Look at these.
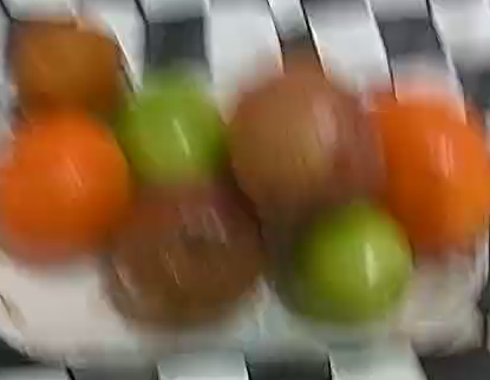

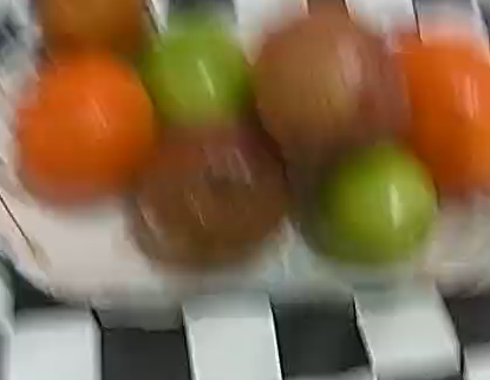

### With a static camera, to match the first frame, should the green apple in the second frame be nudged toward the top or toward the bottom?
toward the bottom

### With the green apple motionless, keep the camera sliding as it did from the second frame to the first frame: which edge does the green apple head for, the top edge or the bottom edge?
the bottom edge

